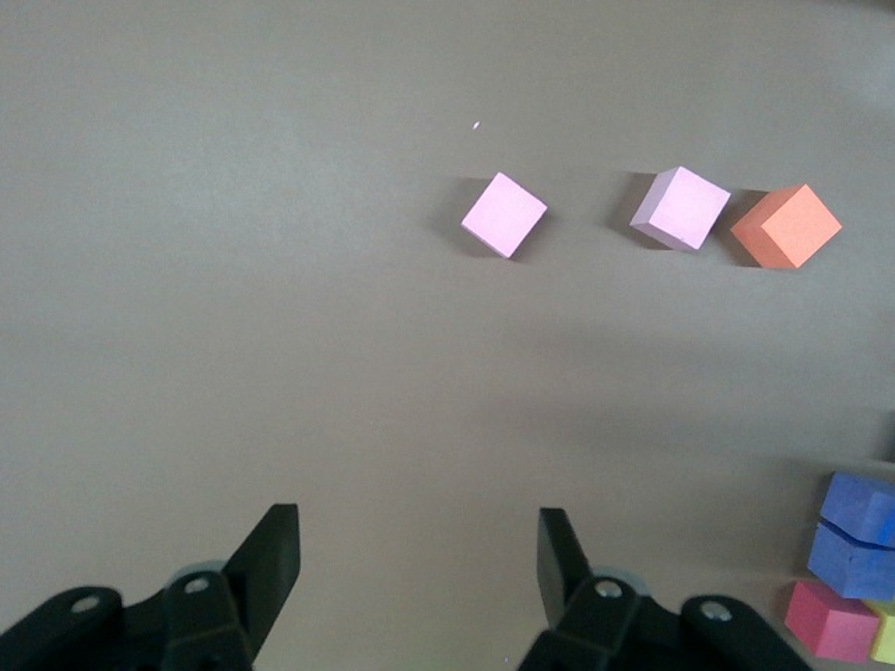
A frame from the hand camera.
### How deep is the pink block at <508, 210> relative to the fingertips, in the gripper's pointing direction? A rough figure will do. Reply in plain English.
Looking down the gripper's axis, the fingertips are behind the pink block at <508, 210> by 0.39 m.

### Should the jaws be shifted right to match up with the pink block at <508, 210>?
yes

